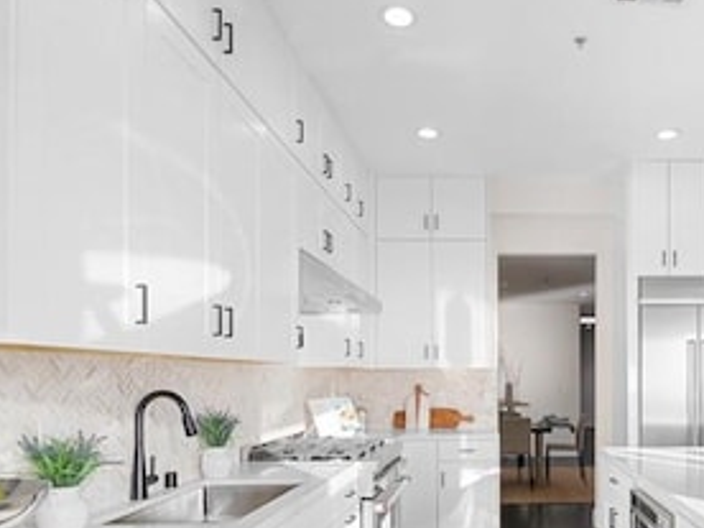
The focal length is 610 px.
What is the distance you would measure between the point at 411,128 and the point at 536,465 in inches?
192

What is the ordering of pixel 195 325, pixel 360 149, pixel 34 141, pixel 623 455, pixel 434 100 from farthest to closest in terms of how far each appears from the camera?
1. pixel 360 149
2. pixel 434 100
3. pixel 623 455
4. pixel 195 325
5. pixel 34 141

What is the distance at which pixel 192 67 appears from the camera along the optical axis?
2.18m

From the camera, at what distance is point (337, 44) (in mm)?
3175

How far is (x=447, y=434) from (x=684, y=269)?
214 cm

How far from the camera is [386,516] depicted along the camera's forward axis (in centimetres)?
323

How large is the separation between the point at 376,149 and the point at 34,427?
3049mm

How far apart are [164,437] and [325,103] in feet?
6.88

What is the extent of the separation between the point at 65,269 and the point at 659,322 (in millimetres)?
3735

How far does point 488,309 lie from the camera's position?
15.6 feet

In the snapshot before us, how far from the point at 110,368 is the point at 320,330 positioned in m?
1.64

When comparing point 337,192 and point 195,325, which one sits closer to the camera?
point 195,325

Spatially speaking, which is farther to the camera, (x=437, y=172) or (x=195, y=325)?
(x=437, y=172)

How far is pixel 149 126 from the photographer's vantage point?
1.91 meters

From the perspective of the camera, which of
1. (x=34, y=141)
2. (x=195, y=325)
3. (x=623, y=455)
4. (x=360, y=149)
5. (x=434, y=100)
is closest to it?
(x=34, y=141)

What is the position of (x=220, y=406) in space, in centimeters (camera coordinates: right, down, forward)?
(-57, 69, 302)

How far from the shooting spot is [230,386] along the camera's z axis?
124 inches

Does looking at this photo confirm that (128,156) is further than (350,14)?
No

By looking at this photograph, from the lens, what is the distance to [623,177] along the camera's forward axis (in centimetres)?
457

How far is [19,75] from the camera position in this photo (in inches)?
61.0

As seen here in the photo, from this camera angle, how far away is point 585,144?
409cm

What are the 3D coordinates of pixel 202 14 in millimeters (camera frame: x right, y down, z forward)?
(-413, -754, 2260)

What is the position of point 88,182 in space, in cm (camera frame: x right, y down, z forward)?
(-57, -16, 167)
